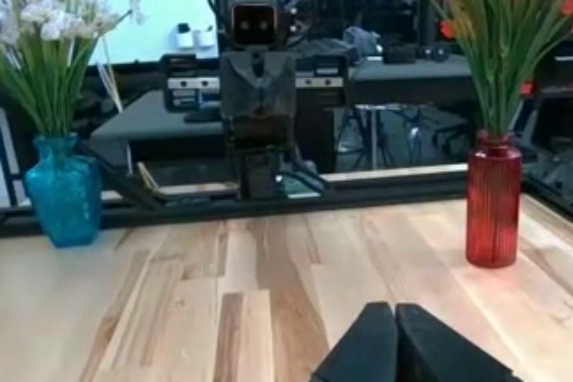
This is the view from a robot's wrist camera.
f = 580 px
From end to end, how long is the blue vase in mm? Roughly is fine. Spell it out. Answer: one hundred twenty-eight millimetres
